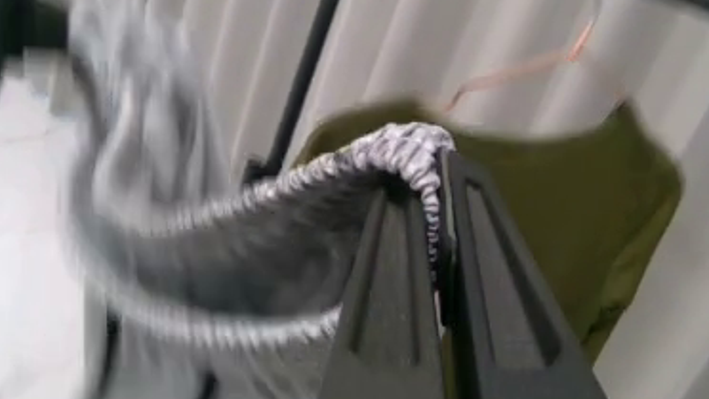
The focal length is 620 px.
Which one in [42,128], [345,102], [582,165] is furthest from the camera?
[42,128]

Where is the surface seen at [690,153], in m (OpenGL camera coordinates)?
(0.568, 0.077, -1.018)

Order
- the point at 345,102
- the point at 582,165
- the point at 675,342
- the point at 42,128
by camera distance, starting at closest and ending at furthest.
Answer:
the point at 582,165 → the point at 675,342 → the point at 345,102 → the point at 42,128

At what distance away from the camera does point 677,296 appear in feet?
3.534

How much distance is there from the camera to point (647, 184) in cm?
60.6

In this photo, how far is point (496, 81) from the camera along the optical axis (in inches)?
49.66

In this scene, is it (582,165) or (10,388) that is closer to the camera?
(582,165)

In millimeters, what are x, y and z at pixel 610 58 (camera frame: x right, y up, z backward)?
(465, 256, -1098)

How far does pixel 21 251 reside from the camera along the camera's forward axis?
1.683 m

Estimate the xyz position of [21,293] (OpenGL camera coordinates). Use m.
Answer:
(-0.815, -0.229, -1.546)

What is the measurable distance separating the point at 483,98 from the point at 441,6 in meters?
0.226

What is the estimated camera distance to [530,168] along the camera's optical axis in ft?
1.883

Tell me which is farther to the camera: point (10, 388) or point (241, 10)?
point (241, 10)

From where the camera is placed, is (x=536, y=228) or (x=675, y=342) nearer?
(x=536, y=228)

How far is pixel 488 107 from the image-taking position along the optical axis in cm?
128.5

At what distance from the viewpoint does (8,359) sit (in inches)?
53.16

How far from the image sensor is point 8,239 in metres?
1.708

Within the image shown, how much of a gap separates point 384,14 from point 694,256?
0.838m

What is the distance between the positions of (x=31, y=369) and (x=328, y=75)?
938mm

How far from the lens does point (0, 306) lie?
1.486 m

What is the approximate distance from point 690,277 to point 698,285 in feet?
0.057

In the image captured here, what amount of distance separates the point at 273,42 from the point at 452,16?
0.526m

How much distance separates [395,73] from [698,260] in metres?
0.730
